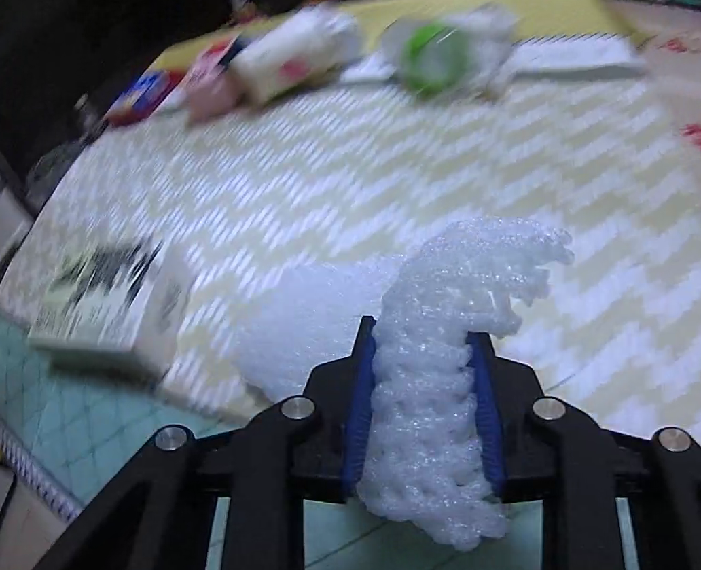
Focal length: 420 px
Would you say point [428, 567] lies more than 3.4 in from where the camera is? Answer: yes
Would you say point [423, 433] lies more than 2.4 in from where the camera is? Answer: yes
Would you say point [501, 441] lies more than 1.9 in from where the camera is? Answer: yes
Would you say point [109, 169] lies more than 7.7 in from where the camera is? Answer: yes
Would you say point [527, 558] lies more than 2 in from where the camera is? Answer: yes
